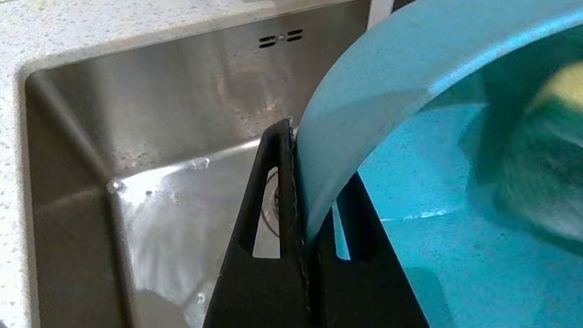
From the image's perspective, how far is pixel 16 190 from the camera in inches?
11.36

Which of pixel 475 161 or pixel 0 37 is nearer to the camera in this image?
pixel 475 161

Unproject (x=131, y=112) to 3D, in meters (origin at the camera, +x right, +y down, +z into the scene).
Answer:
(-0.178, -0.057, 0.439)

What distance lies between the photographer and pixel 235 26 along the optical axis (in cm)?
40.7

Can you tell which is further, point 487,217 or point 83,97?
point 83,97

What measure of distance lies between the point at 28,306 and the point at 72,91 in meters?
0.220

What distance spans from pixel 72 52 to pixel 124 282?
25.6 centimetres

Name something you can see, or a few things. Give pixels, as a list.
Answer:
- teal bowl (419, 79)

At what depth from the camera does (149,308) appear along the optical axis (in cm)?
44.1

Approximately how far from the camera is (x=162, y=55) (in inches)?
15.77

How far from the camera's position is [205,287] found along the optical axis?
459 mm

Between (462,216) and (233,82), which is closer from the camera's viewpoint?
(462,216)

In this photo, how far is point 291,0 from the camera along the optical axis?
431 mm

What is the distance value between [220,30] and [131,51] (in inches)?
3.54

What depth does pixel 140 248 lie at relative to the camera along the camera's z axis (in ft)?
1.544

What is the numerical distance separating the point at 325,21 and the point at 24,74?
307 mm

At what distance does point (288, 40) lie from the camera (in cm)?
44.9

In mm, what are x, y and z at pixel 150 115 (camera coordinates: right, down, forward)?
(-160, -56, 452)
